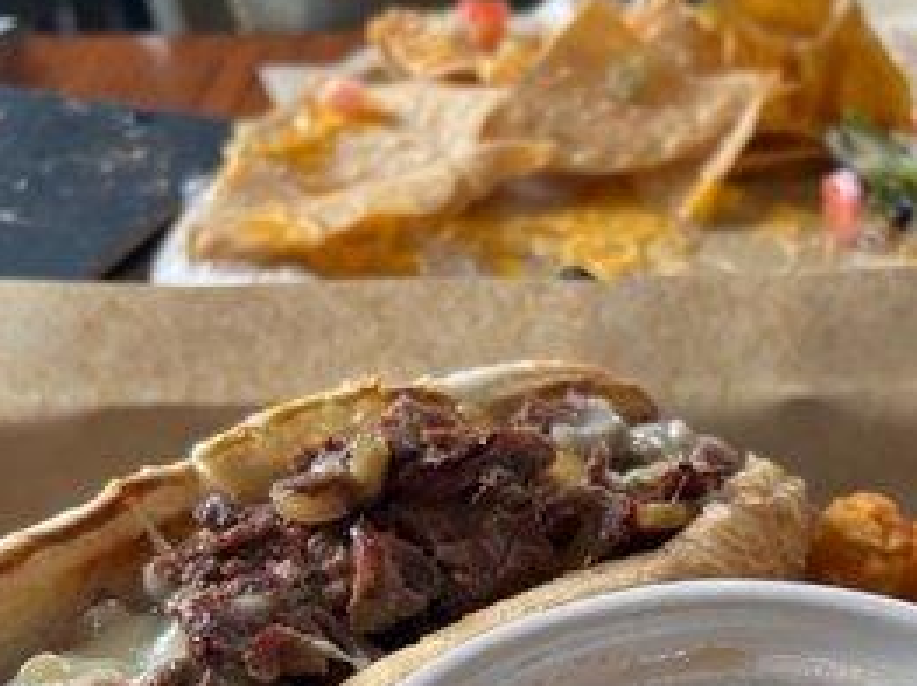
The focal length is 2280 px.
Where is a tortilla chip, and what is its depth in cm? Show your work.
Position in the image: (358, 169)
Endpoints: (201, 215), (544, 145)
Size in the image = √((544 - 201)² + (215 - 145)²) = 350 px
Actual size ≈ 7.0 cm
Distance from the camera = focal length × actual size / size in the image = 2280 × 7.0 / 350 = 45.6 cm
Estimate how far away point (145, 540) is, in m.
0.30
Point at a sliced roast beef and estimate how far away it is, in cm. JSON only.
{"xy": [260, 642], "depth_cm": 28.5}
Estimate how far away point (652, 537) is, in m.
0.31
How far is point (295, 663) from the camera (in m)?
0.29
